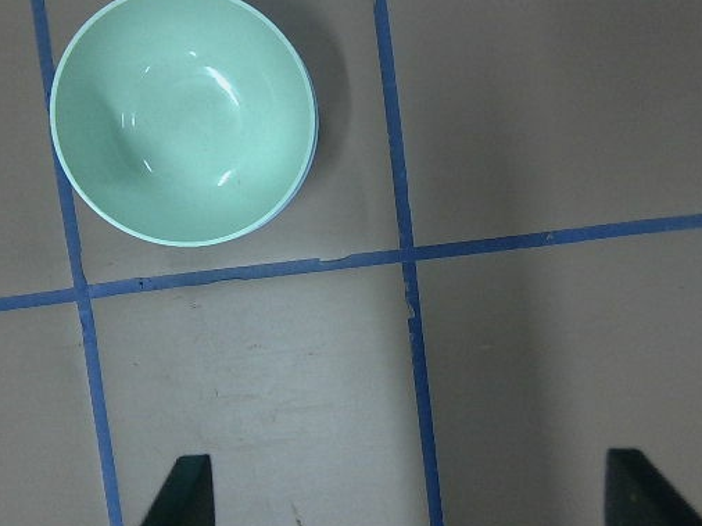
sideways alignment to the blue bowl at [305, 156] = 44 millimeters left.
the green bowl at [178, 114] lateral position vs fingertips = 137 millimeters left.
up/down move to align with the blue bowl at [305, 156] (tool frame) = 79 millimeters up.
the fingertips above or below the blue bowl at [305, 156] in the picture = Below.
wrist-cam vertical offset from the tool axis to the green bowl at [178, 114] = 108 millimeters up.
